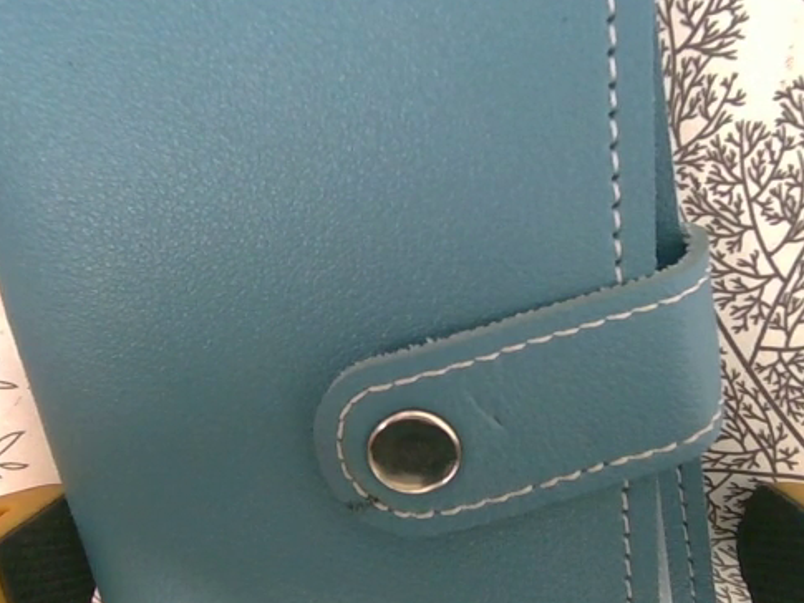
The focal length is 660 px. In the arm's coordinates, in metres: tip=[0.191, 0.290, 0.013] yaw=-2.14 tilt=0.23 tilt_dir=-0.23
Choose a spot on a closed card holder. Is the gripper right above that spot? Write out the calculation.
Closed card holder: pixel (302, 214)
Where the gripper would land: (421, 516)
Offset right in the picture ≈ -0.010 m
Offset up in the picture ≈ 0.046 m
Picture right, in the arm's axes = (cos(yaw), sin(yaw)) = (cos(-2.14), sin(-2.14)) = (-0.539, -0.842)
Picture up, in the arm's axes = (-sin(yaw), cos(yaw)) = (0.842, -0.539)
Move = offset right × picture right + offset up × picture up = -0.010 × (-0.539, -0.842) + 0.046 × (0.842, -0.539) = (0.044, -0.016) m
New position = tip + move = (0.191, 0.290) + (0.044, -0.016) = (0.235, 0.274) m
Distance to move = √(0.044² + (-0.016)²) = 0.047 m
Lined up (within 0.02 m)? 0.047 ≥ 0.02, so no
